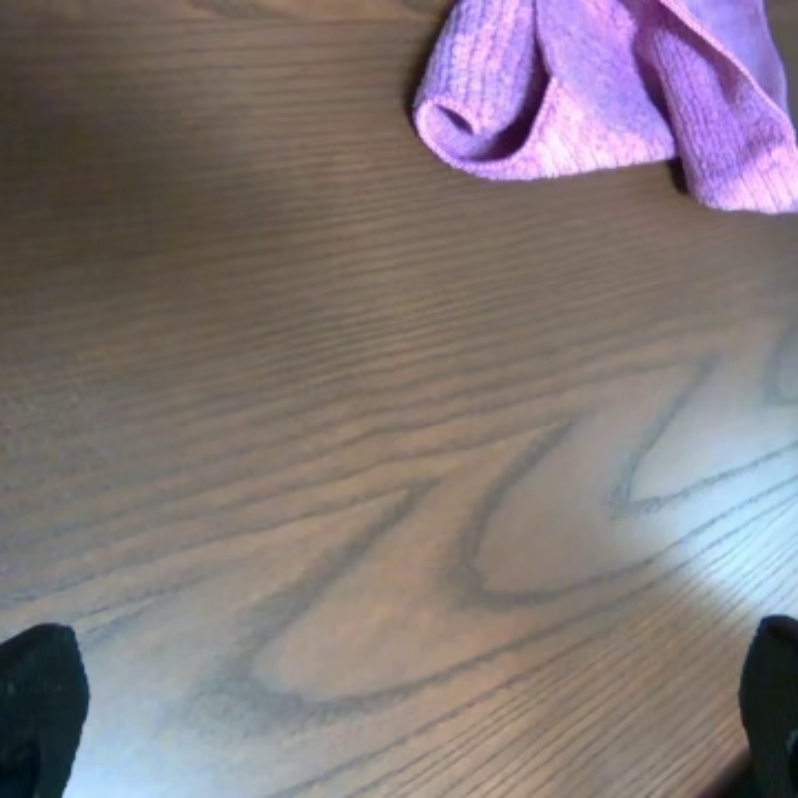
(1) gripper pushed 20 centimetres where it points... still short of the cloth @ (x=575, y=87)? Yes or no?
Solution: Yes
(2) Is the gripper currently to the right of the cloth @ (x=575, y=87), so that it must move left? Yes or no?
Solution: No
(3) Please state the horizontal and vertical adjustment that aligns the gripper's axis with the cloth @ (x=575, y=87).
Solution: Right 7.4 centimetres, up 5.7 centimetres
